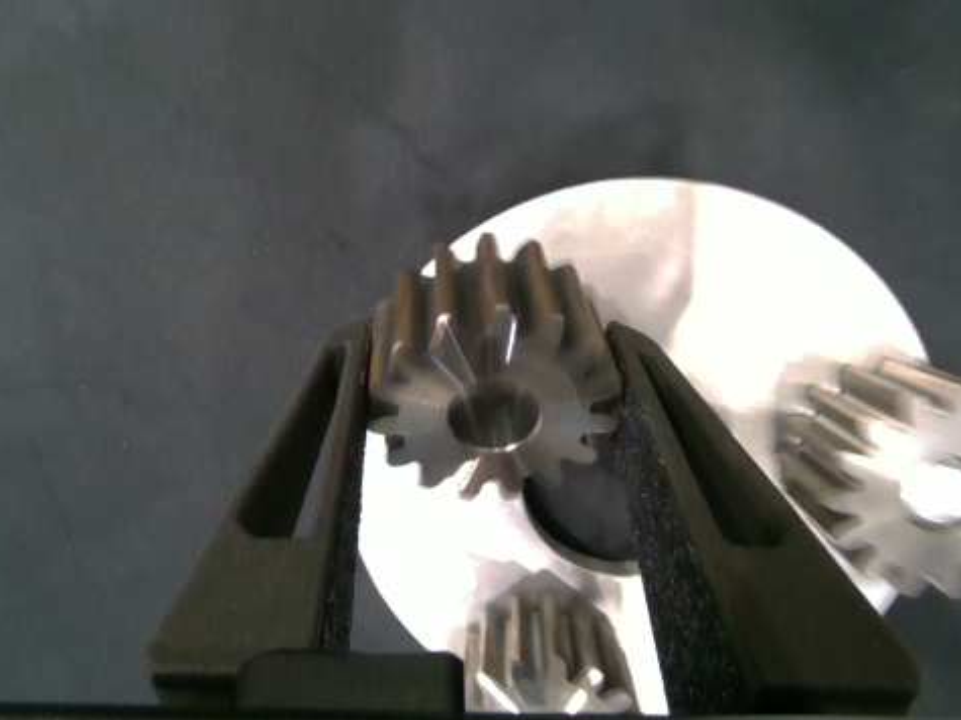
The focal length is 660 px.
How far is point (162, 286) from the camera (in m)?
0.17
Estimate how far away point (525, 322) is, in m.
0.10
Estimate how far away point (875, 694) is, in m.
0.06
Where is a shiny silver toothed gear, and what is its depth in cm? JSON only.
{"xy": [492, 371], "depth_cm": 10.6}
